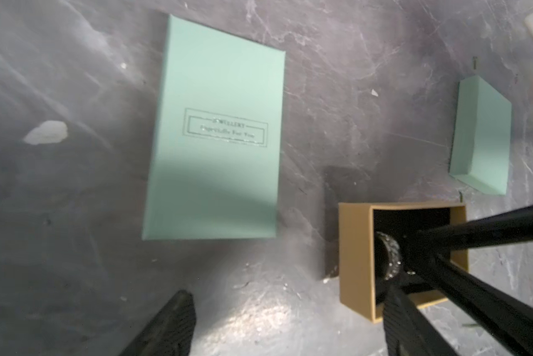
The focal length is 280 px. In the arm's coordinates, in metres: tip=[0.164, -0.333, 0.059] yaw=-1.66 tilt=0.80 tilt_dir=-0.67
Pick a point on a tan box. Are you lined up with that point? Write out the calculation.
Tan box: at (356, 213)
Spot straight below the gripper: (245, 271)
Gap right in the picture ≈ 0.048 m
Gap up in the picture ≈ 0.025 m
Picture right, in the arm's axes = (cos(yaw), sin(yaw)) = (cos(-1.66), sin(-1.66)) = (-0.089, -0.996)
Picture up, in the arm's axes = (-sin(yaw), cos(yaw)) = (0.996, -0.089)
Move = gap right · picture right + gap up · picture up = 0.048 · (-0.089, -0.996) + 0.025 · (0.996, -0.089) = (0.021, -0.050) m
Target = tip + move = (0.164, -0.333) + (0.021, -0.050) = (0.185, -0.383) m
Length of the move = √(0.021² + (-0.050)²) = 0.054 m
Lined up (within 0.02 m)? 0.054 ≥ 0.02, so no
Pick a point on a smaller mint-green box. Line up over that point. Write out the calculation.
Smaller mint-green box: at (481, 142)
Spot straight below the gripper: (245, 271)
Gap right in the picture ≈ 0.182 m
Gap up in the picture ≈ 0.072 m
Picture right, in the arm's axes = (cos(yaw), sin(yaw)) = (cos(-1.66), sin(-1.66)) = (-0.089, -0.996)
Picture up, in the arm's axes = (-sin(yaw), cos(yaw)) = (0.996, -0.089)
Move = gap right · picture right + gap up · picture up = 0.182 · (-0.089, -0.996) + 0.072 · (0.996, -0.089) = (0.056, -0.188) m
Target = tip + move = (0.164, -0.333) + (0.056, -0.188) = (0.220, -0.521) m
Length of the move = √(0.056² + (-0.188)²) = 0.196 m
Already lined up (within 0.02 m)? 0.196 ≥ 0.02, so no
